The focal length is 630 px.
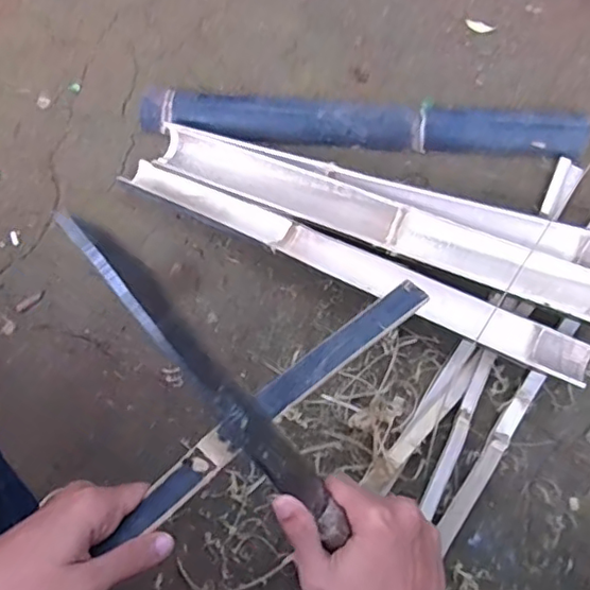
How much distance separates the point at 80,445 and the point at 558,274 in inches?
34.19

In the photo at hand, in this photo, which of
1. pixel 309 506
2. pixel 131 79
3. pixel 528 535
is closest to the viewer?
pixel 309 506

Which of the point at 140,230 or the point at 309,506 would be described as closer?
the point at 309,506

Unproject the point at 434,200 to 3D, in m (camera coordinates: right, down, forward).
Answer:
(0.260, -0.177, 1.167)

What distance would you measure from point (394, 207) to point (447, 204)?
0.10 metres

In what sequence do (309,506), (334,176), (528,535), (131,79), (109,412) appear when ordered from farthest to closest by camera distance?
(131,79) > (334,176) > (109,412) > (528,535) > (309,506)

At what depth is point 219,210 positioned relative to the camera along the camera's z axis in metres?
1.23

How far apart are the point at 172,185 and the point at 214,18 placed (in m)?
0.48

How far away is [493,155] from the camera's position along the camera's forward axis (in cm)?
128.2

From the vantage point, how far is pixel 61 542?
358mm

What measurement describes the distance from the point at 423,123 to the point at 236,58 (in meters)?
0.46

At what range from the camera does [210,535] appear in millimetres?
962

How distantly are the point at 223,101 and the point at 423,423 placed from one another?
0.77 meters

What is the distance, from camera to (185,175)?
1265mm

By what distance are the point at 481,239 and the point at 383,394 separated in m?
0.34

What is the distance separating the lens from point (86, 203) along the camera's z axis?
4.111 ft

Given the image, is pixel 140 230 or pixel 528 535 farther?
pixel 140 230

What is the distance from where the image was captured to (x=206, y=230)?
122.4 cm

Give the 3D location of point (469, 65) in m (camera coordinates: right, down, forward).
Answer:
(0.396, -0.521, 1.412)

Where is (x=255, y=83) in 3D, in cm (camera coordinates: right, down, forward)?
(-8.8, -47.2, 139.8)

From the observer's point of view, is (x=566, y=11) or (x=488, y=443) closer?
(x=488, y=443)

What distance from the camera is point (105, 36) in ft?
4.79

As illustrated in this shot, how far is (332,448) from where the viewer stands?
40.61 inches
